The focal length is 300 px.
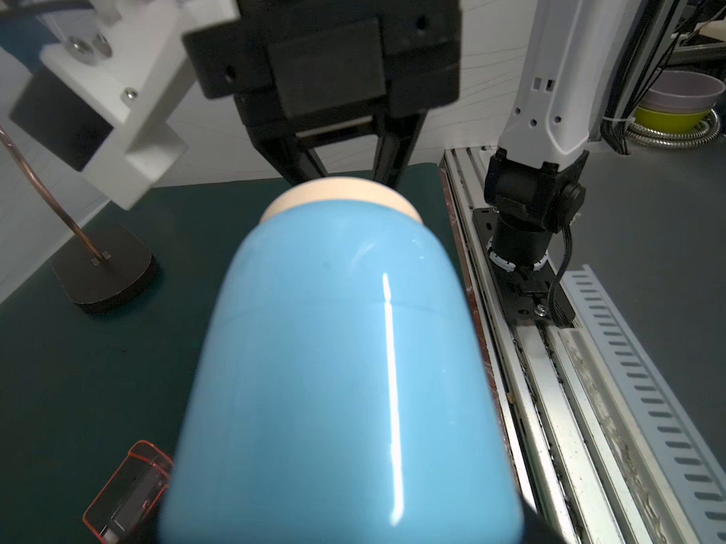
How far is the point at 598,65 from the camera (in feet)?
0.781

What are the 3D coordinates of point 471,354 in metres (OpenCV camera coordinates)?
(0.022, 0.016, 0.065)

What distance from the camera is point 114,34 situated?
0.292 ft

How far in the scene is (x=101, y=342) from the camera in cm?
37.9

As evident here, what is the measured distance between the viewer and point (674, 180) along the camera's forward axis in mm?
491

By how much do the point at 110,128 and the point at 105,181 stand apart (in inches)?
0.72

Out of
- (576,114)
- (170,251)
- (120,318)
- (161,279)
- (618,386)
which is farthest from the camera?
(170,251)

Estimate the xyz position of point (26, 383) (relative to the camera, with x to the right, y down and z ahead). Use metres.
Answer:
(-0.405, 0.126, 0.348)

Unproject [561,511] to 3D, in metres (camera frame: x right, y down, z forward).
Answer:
(0.148, 0.169, 0.244)

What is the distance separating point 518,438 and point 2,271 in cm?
76.0

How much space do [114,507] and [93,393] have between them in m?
0.133

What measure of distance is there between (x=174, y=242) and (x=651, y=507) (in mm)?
634

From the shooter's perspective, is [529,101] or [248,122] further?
[529,101]

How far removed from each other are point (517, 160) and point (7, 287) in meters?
0.759

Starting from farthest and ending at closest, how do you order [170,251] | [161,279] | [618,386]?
[170,251] > [161,279] > [618,386]

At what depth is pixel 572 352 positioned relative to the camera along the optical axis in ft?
1.056

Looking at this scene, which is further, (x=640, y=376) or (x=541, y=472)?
(x=640, y=376)

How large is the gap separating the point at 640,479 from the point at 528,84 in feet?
0.994

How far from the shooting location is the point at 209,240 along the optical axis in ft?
1.651

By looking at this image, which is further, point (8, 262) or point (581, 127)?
point (8, 262)

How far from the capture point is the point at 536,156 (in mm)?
277

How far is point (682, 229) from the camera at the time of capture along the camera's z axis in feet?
1.385

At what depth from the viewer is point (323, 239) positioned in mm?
65
